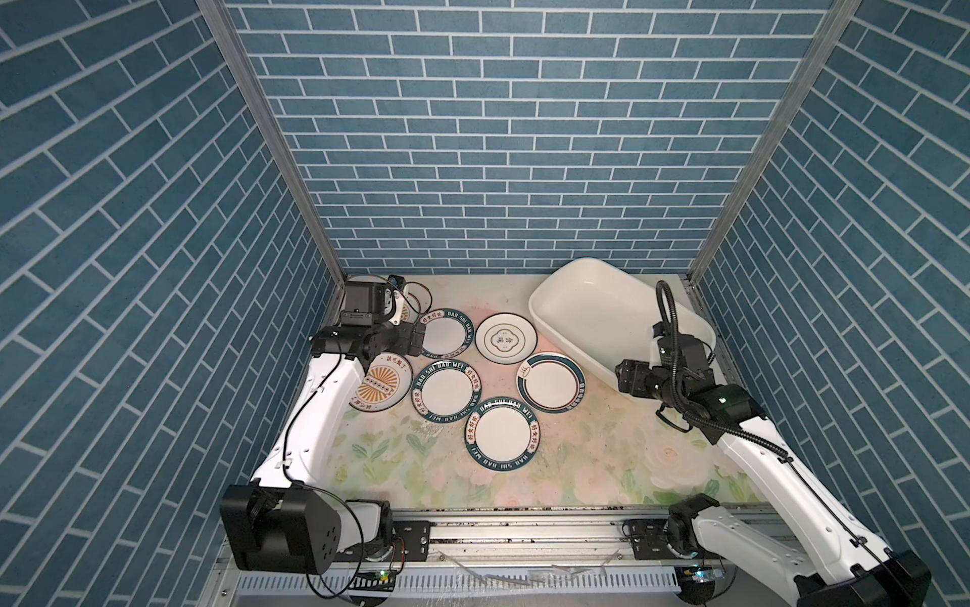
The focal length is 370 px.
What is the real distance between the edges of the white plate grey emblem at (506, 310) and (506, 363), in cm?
17.1
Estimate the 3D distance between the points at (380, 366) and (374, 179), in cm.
50.4
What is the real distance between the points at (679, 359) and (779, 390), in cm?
52.3
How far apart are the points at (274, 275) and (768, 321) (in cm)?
123.2
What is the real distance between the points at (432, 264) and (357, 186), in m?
0.338
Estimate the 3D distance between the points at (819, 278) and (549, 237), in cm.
65.6
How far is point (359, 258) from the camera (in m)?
1.225
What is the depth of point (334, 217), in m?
1.095
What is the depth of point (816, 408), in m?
0.789
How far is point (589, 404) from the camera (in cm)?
94.2
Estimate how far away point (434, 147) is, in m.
0.940
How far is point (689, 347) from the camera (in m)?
0.573
